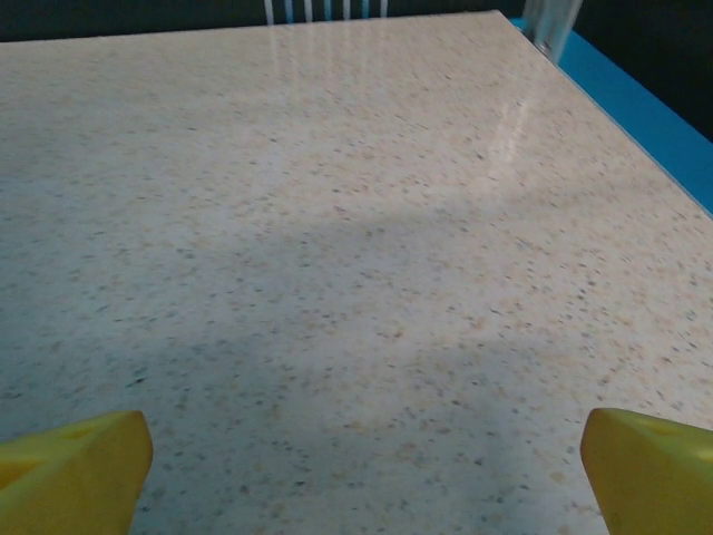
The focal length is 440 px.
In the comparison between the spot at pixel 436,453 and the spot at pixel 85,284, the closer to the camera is the spot at pixel 436,453.
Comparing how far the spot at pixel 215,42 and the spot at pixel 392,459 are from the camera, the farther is the spot at pixel 215,42.
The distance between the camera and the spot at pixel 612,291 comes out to 21.5 centimeters.
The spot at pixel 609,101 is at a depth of 34.3 centimeters.
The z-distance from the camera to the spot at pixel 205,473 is 15.8 centimeters.
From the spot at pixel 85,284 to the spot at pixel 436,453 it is 18.0 centimeters.
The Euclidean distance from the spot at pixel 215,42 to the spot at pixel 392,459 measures 37.2 centimeters.
